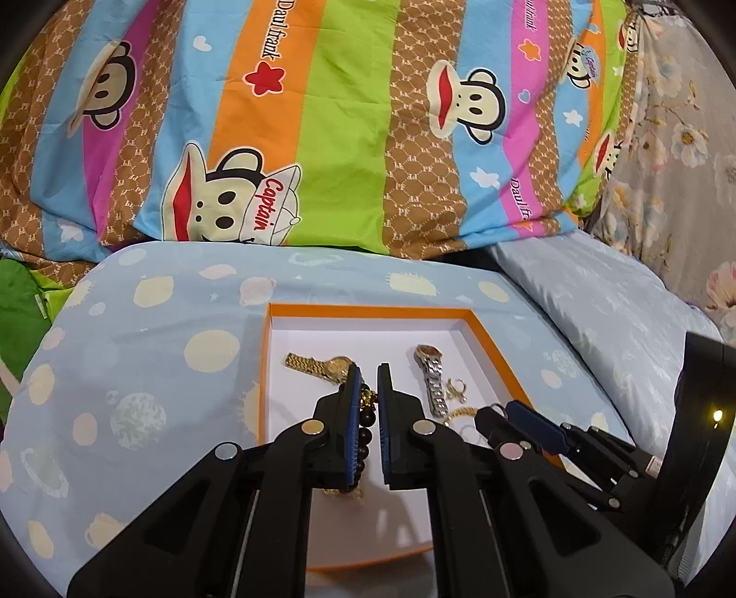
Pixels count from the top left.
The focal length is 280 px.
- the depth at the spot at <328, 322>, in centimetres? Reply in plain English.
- About 26.1 cm.
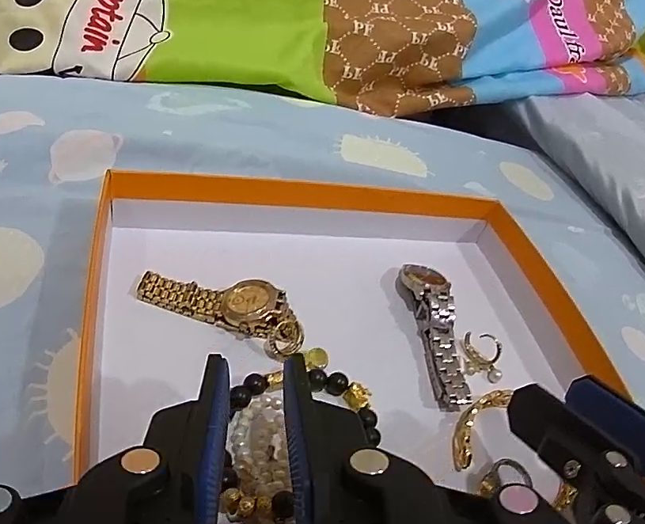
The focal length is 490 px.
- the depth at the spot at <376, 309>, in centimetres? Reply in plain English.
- About 21.6 cm.
